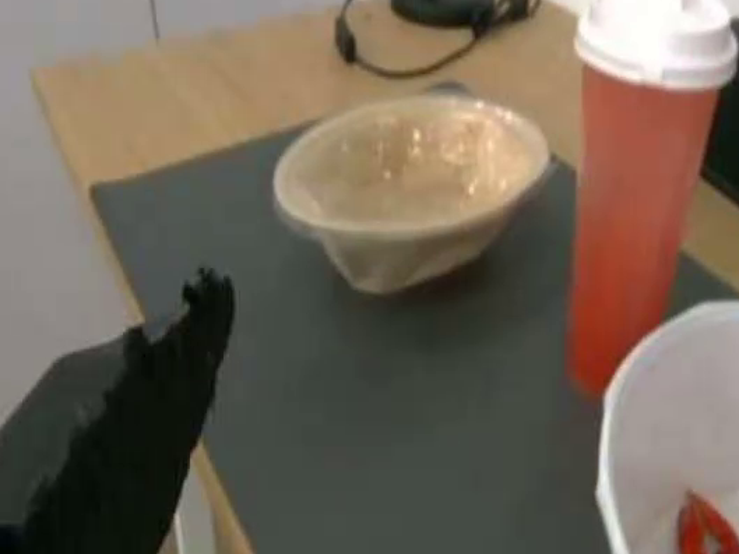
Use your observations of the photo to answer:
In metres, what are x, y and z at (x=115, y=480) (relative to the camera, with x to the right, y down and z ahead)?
(-0.032, 0.019, 0.090)

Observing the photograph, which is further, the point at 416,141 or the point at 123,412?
the point at 416,141

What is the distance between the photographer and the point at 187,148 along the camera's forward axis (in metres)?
0.68

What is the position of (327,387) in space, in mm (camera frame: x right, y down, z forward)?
(-26, 55, 455)

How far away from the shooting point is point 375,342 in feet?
1.58

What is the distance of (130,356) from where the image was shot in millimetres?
97

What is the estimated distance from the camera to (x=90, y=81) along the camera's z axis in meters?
0.77

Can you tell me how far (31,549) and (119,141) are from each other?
0.65m

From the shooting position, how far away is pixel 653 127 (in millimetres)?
341

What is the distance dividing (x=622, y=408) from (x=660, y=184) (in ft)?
0.34

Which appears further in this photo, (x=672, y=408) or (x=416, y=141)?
(x=416, y=141)

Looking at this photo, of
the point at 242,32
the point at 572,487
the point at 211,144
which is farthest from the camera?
the point at 242,32

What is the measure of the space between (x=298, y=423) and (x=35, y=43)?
3.196 ft

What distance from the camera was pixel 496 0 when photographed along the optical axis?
1.00 metres

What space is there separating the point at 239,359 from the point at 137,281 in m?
0.11

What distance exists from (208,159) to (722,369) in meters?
0.47

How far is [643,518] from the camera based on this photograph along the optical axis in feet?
1.19

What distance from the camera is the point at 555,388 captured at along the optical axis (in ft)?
1.47

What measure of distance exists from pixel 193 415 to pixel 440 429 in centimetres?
32.9

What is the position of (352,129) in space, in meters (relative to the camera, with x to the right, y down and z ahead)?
(-0.011, -0.088, 0.548)

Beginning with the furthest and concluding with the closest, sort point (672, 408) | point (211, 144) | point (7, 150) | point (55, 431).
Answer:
point (7, 150)
point (211, 144)
point (672, 408)
point (55, 431)

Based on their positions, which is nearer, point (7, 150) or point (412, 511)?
point (412, 511)

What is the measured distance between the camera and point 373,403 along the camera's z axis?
444 mm
